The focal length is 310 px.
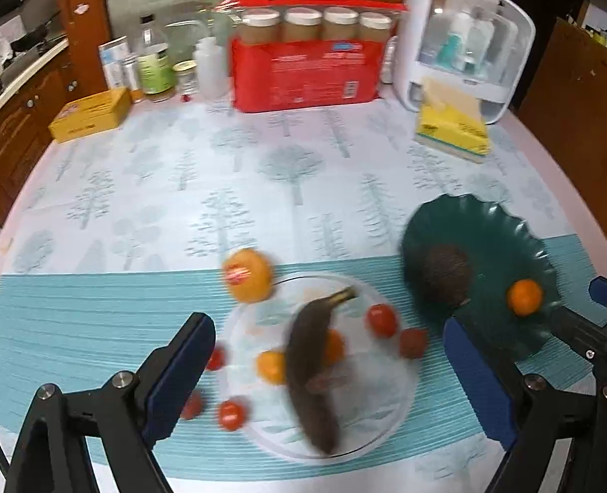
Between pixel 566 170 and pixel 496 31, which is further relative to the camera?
pixel 566 170

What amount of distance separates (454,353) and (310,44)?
19.23 inches

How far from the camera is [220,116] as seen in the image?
521 mm

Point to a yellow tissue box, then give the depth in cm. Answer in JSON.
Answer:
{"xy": [452, 129], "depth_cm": 44.8}

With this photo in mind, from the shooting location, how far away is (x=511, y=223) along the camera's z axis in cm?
36.9

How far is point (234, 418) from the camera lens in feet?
0.769

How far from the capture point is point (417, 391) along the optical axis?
0.270 metres

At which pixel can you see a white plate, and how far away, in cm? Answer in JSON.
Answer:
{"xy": [376, 394], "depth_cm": 27.0}

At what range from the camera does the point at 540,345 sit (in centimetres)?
26.3

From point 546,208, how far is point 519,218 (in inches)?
5.49

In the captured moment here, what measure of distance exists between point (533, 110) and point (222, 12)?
2254 mm

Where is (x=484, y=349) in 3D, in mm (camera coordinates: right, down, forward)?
(58, 35, 83)

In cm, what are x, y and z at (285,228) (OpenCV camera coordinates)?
(-2.2, -2.3, 38.0)

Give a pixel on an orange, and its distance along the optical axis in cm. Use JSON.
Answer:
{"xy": [248, 274], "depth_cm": 28.8}

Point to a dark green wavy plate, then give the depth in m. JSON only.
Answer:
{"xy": [516, 234], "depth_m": 0.362}

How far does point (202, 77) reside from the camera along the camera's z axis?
52.1cm

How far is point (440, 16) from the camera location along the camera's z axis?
448 millimetres

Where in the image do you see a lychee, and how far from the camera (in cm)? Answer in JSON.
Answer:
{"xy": [412, 342], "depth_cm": 27.3}

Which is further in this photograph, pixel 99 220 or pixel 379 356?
pixel 99 220

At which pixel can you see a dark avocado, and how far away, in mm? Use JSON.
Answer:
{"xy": [444, 274], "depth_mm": 286}

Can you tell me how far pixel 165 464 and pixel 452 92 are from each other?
2.242 feet

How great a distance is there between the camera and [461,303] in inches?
11.57

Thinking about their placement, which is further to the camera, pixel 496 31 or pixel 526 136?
pixel 526 136
